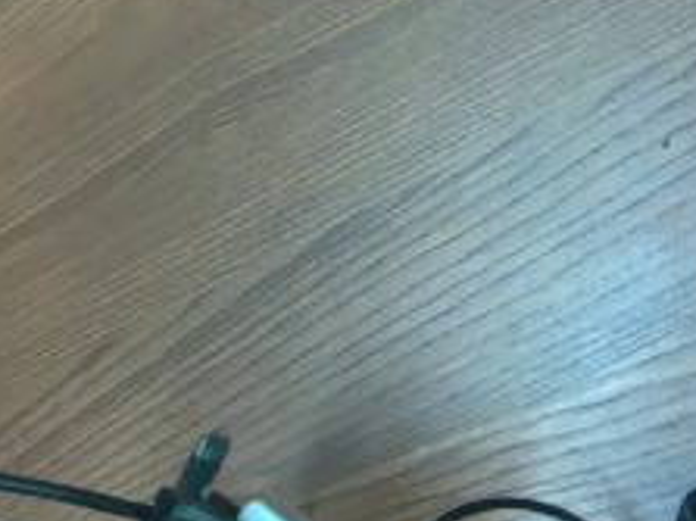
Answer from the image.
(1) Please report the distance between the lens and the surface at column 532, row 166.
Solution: About 51.4 cm from the camera.
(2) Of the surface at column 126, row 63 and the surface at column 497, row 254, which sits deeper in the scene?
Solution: It would be the surface at column 126, row 63.
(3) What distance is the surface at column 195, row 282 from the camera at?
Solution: The surface at column 195, row 282 sits about 56.8 cm away.
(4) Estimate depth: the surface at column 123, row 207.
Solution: About 58.8 cm.
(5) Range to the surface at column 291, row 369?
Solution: The camera is 54.5 cm from the surface at column 291, row 369.
